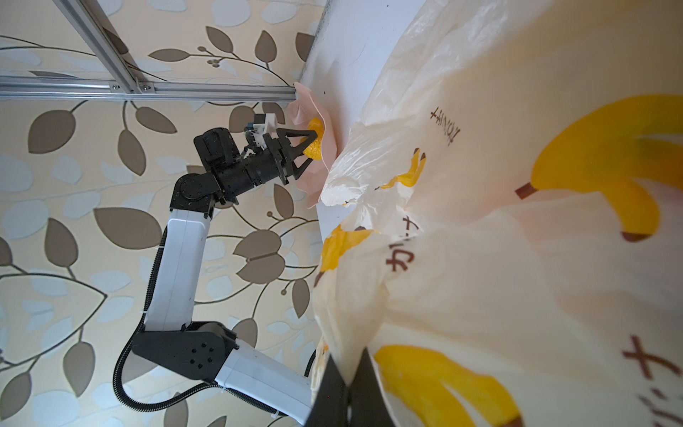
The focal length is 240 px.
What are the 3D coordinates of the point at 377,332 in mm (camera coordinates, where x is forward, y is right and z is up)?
(94, 13, -45)

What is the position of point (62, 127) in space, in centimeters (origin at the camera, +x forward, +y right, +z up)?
(61.0, -72.3, 19.6)

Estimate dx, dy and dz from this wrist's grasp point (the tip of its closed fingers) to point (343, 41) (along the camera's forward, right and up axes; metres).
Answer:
(0.361, -0.003, 0.351)

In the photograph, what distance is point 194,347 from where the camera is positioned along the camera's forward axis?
372mm

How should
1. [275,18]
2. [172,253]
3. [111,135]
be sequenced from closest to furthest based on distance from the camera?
[172,253], [275,18], [111,135]

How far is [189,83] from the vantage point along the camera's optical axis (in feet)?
2.293

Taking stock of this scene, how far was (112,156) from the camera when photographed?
2.112ft

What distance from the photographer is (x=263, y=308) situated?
75.4cm

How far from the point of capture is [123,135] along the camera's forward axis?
0.660m

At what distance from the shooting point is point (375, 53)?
361 millimetres

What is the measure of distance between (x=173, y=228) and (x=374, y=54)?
415 mm

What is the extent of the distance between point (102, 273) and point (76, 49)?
483mm

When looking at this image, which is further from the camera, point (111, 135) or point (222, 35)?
point (111, 135)

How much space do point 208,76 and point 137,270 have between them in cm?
53.7

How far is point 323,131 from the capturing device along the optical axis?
50.5 centimetres

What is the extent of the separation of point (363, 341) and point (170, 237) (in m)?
0.427

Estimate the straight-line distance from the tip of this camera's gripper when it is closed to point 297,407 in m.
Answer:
0.415

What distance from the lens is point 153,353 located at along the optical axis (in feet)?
1.178

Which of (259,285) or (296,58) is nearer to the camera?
(296,58)

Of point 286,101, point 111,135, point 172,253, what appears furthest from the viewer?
point 286,101

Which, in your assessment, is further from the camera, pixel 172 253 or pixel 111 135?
pixel 111 135

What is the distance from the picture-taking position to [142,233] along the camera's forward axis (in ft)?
2.138

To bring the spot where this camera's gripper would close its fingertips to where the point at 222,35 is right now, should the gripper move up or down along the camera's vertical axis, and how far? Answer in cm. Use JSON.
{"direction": "up", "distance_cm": 43.0}

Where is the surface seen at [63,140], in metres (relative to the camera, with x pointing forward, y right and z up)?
(0.608, -0.717, 0.165)

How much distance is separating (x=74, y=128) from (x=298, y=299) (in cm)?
74.7

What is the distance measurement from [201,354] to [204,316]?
0.366 meters
